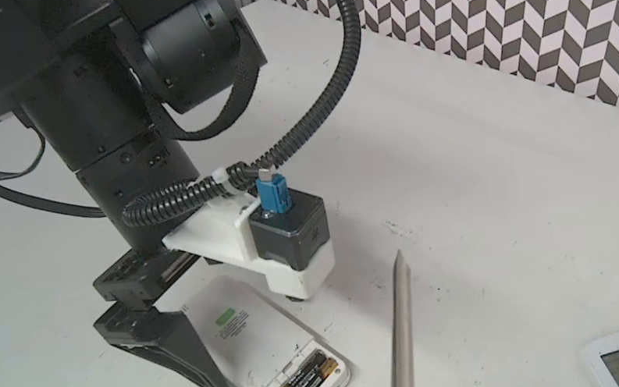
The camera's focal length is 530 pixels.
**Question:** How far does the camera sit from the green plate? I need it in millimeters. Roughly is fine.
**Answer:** not visible

**Question:** Depth estimate for the green sticker, please. I need it in millimeters. Roughly is fine.
**Answer:** approximately 405mm

**Question:** Work out how far the surface at (542, 225) is from the surface at (4, 156). I need it in millimeters. Roughly is fine.
**Answer:** approximately 591mm

